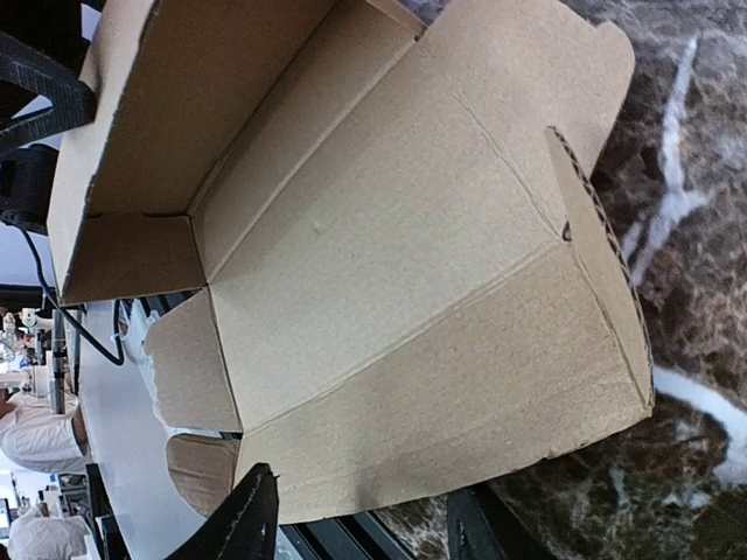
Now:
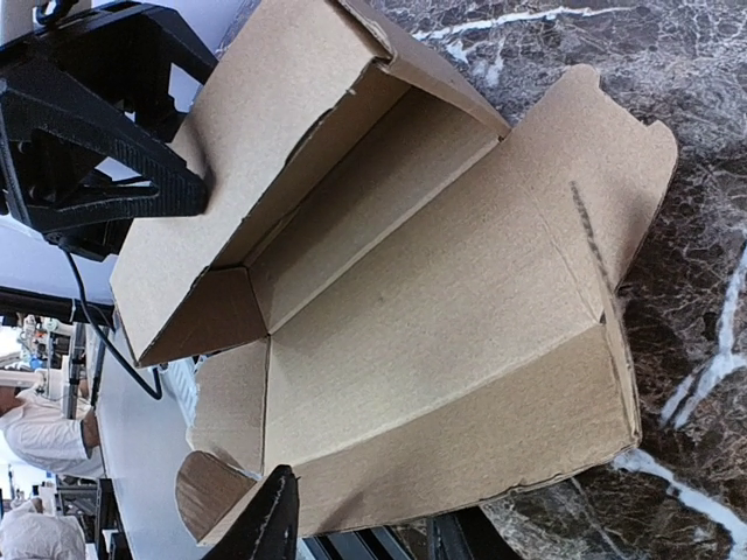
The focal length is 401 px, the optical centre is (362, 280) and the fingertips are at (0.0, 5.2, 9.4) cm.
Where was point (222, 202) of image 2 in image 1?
[103, 104]
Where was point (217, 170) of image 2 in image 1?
[103, 76]
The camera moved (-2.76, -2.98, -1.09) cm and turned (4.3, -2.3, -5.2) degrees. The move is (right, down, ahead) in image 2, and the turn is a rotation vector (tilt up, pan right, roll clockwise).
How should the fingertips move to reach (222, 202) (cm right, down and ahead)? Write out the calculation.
Same point in image 1: (103, 104)
Lens distortion: too large to triangulate
Depth by eye: about 11.7 cm
Right of the camera: about -4.3 cm
Down from the camera: about -2.4 cm
From the fingertips = (right, down, depth) - fingertips = (-4.3, -2.4, 11.7) - (0.0, 5.2, 9.4) = (-4.3, -7.6, 2.3) cm
Between the fingers? no
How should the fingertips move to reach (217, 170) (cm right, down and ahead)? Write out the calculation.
Same point in image 1: (103, 76)
Lens distortion: too large to triangulate
Depth by eye: about 11.6 cm
Right of the camera: about -4.5 cm
Down from the camera: about -3.4 cm
From the fingertips = (right, down, depth) - fingertips = (-4.5, -3.4, 11.6) - (0.0, 5.2, 9.4) = (-4.5, -8.6, 2.2) cm
Between the fingers? no
